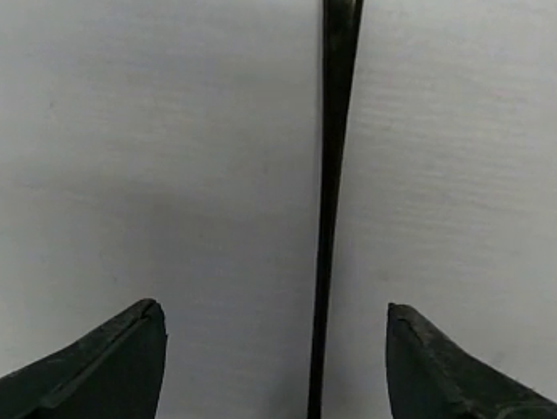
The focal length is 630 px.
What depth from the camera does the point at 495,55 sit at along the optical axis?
0.165m

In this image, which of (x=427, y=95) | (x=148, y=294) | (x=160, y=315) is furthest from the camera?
(x=148, y=294)

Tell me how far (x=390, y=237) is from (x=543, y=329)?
0.059 meters

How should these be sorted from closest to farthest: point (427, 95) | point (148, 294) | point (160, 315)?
point (160, 315)
point (427, 95)
point (148, 294)

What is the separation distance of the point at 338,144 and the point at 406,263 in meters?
0.043

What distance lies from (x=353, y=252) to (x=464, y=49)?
6.4 cm

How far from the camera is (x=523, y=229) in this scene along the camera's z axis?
182 mm

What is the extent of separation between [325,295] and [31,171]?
0.301 ft

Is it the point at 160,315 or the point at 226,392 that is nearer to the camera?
the point at 160,315

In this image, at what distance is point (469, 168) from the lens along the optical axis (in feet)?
0.577

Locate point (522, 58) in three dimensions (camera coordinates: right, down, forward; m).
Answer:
(0.064, -0.039, 0.165)

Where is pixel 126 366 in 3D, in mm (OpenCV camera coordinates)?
(-28, 29, 117)

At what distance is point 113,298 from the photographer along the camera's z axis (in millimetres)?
193

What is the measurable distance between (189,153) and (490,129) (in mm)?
83

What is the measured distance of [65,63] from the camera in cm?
16.9

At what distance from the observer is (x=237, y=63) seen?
0.168 m

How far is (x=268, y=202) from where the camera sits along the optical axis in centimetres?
18.1

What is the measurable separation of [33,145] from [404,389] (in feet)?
0.395

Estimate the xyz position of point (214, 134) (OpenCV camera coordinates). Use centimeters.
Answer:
(-1.7, -2.0, 17.5)

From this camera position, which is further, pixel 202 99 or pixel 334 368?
pixel 334 368

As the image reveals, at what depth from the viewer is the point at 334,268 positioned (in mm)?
188

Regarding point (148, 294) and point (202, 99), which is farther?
point (148, 294)

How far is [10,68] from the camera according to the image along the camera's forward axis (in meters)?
0.170
